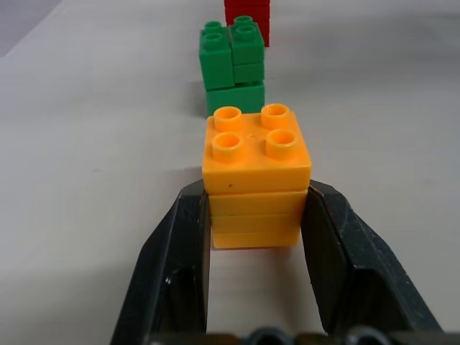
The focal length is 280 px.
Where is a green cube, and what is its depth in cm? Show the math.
Location: (216, 62)
Opposite edges: (199, 57), (230, 53)
Size in pixels = √((230 - 199)² + (57 - 53)²) = 31 px
Physical size ≈ 1.5 cm
Depth = focal length × physical size / size in pixels = 280 × 1.5 / 31 = 13.5 cm
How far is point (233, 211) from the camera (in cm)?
9.0
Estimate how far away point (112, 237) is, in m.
0.100
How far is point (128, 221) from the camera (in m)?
0.101
